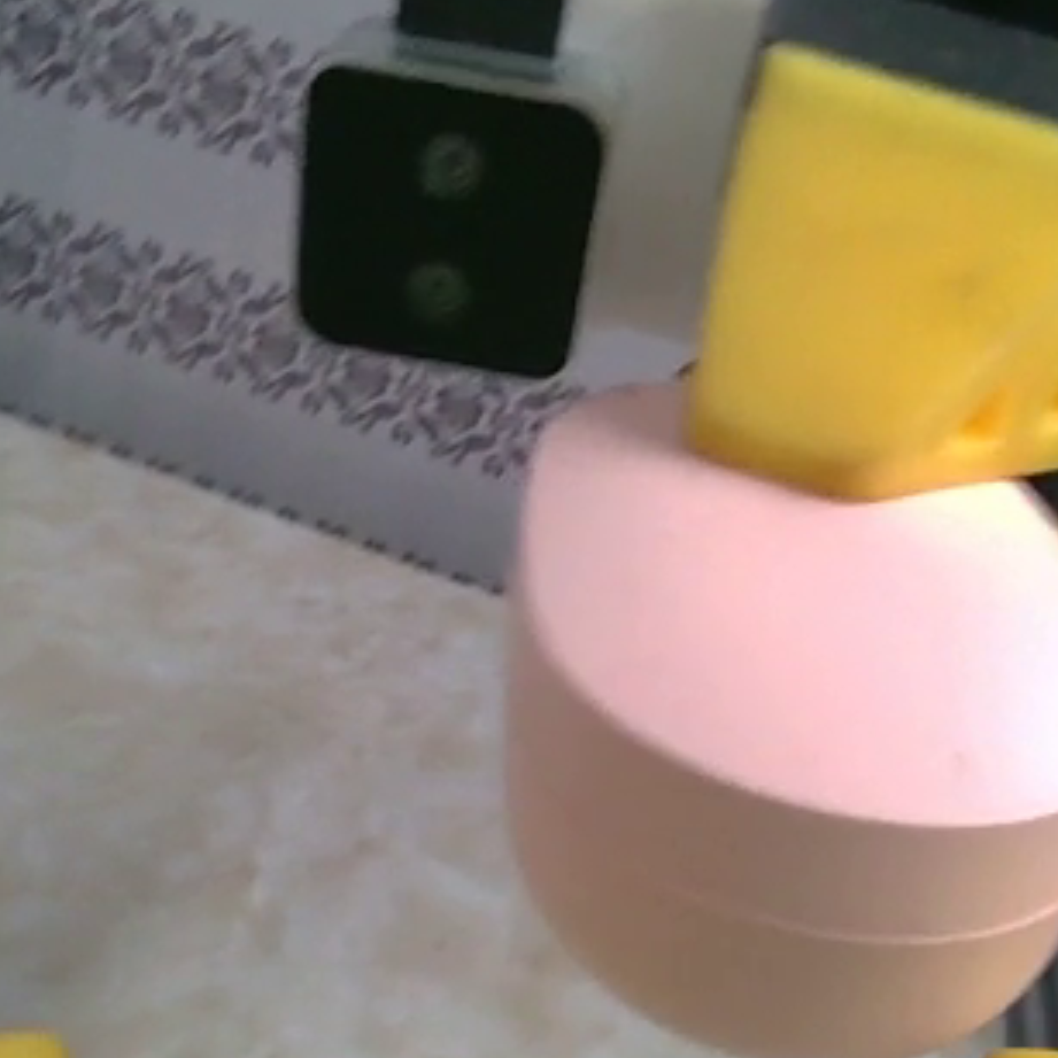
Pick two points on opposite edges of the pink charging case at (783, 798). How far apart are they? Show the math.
True size ≈ 3.9 cm
Edge pixels: (711, 1047), (870, 504)
Size in the image = √((870 - 711)² + (1047 - 504)²) = 566 px
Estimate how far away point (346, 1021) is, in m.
0.443
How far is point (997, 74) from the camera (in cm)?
10.4
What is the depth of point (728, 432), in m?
0.098
